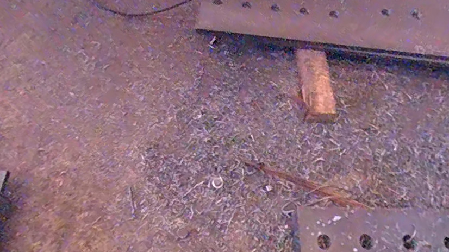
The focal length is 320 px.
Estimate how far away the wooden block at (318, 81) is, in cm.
81.1
